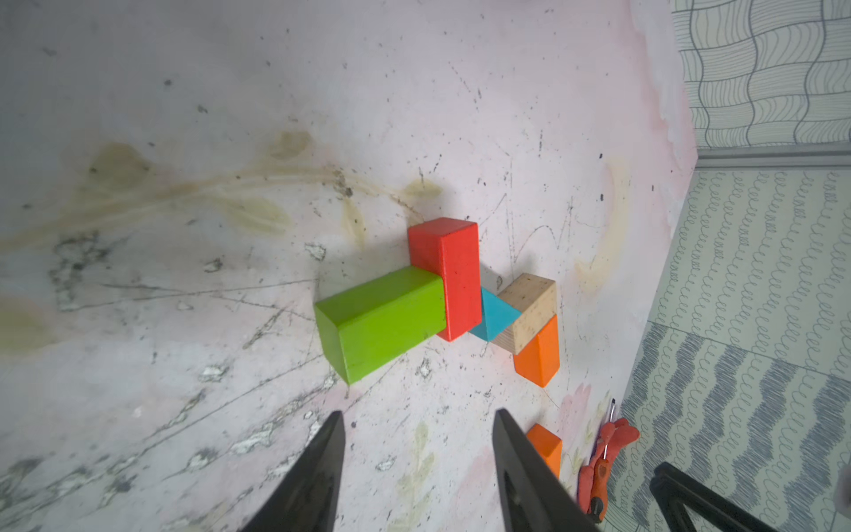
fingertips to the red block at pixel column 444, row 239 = 3.3 in
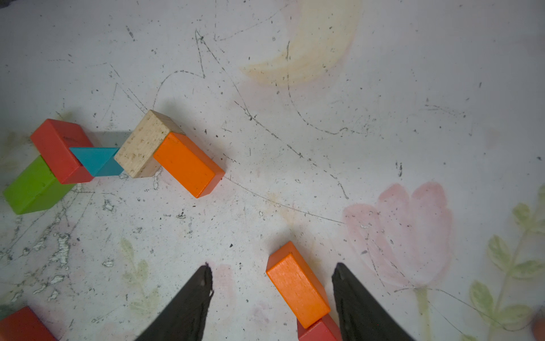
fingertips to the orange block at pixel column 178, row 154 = 5.5 in
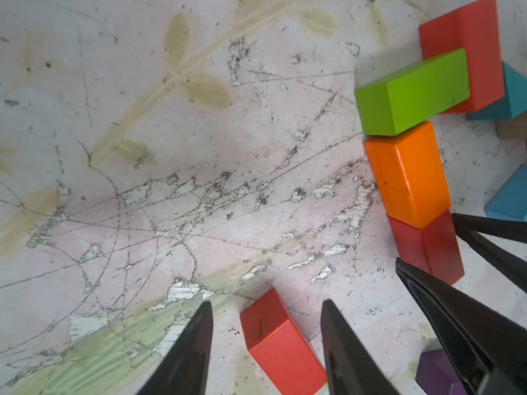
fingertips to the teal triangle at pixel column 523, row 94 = 8.6 in
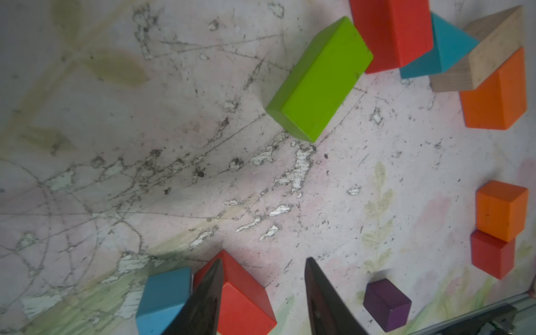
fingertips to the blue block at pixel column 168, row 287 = 2.8 in
